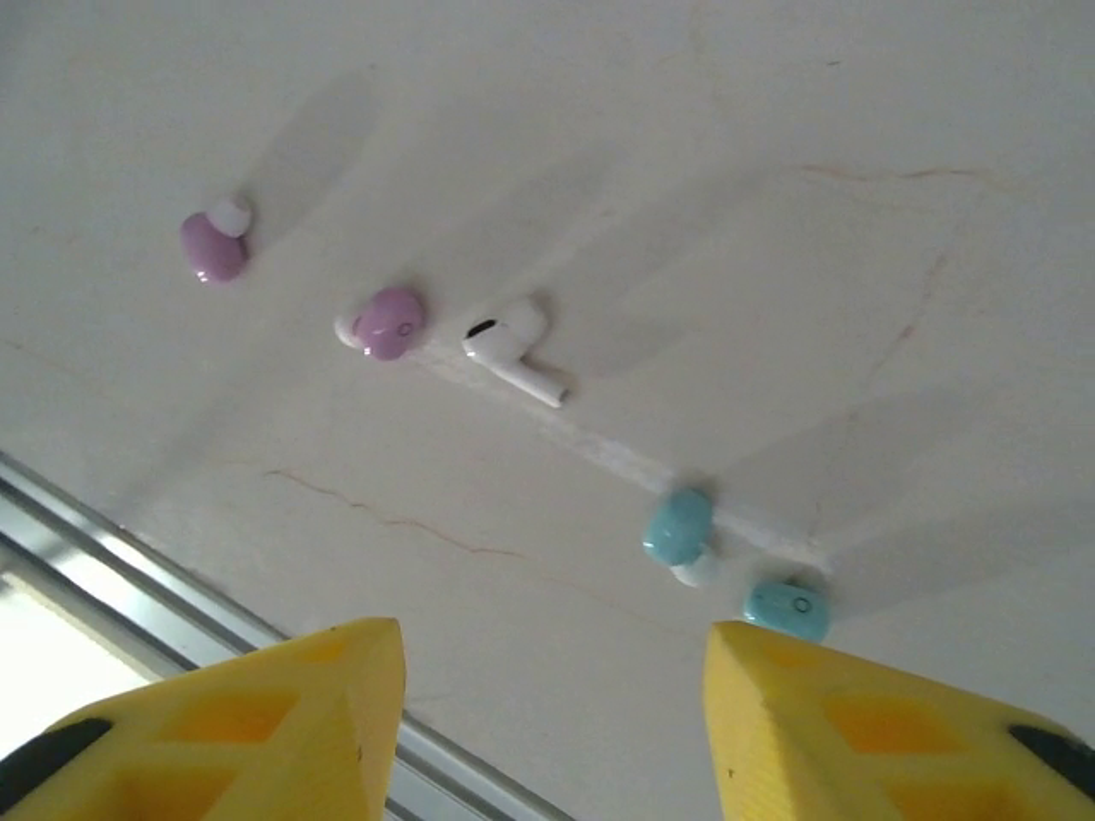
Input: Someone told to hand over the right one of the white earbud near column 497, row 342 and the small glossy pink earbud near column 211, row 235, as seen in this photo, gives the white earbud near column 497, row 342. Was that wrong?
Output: no
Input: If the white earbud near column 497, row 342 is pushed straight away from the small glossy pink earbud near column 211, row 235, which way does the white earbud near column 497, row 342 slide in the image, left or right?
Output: right
